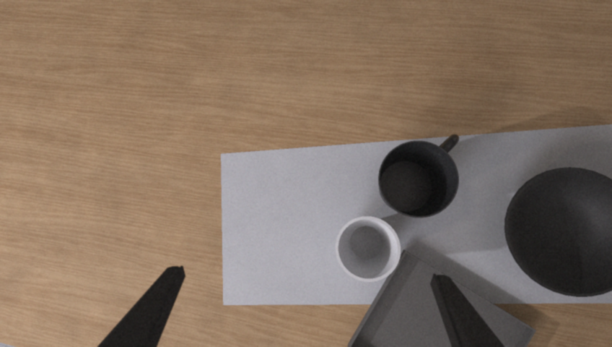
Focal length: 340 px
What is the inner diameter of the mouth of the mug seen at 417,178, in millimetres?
approx. 73 mm
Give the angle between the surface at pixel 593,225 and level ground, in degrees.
approx. 38°
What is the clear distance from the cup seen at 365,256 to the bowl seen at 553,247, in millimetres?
approx. 117 mm
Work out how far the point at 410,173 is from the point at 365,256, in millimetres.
approx. 118 mm
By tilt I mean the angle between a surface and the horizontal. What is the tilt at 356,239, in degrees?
approx. 0°
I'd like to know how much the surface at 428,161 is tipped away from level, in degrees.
approx. 87°
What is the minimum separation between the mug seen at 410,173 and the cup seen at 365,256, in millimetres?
approx. 15 mm
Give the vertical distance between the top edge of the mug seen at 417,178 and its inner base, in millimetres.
approx. 97 mm
